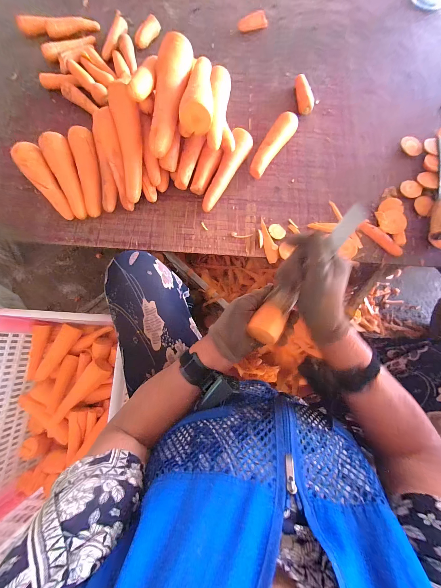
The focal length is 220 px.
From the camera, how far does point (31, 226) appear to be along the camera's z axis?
482 mm

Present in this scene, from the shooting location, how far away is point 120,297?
0.360m

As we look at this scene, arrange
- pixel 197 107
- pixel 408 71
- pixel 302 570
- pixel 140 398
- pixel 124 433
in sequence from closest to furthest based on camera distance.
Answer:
pixel 302 570 → pixel 124 433 → pixel 140 398 → pixel 197 107 → pixel 408 71

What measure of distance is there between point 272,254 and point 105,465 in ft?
1.416

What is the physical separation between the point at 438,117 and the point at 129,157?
0.754 m

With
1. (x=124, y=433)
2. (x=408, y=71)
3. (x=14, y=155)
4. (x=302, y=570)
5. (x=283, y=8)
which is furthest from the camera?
(x=283, y=8)

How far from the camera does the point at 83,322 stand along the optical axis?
0.704 m

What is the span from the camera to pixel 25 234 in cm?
48.1

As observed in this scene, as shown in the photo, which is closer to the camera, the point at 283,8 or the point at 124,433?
the point at 124,433

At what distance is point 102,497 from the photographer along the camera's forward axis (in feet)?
0.700

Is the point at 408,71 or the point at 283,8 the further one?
the point at 283,8

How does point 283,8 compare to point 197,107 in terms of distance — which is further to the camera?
point 283,8

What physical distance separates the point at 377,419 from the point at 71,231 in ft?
2.096

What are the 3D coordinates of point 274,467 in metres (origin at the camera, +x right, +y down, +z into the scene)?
(0.058, 0.184, 0.235)

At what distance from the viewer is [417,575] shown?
16.0 cm

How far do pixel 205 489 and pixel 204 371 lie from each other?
140mm

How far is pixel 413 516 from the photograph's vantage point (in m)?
0.216

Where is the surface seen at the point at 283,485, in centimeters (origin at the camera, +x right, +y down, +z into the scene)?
(6.2, 19.1, 22.0)

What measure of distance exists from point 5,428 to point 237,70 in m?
1.144

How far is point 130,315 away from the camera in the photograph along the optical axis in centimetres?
35.9

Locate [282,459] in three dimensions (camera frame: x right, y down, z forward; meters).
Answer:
(0.068, 0.181, 0.242)

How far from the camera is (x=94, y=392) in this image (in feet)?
2.090

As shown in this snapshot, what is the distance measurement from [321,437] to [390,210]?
488mm
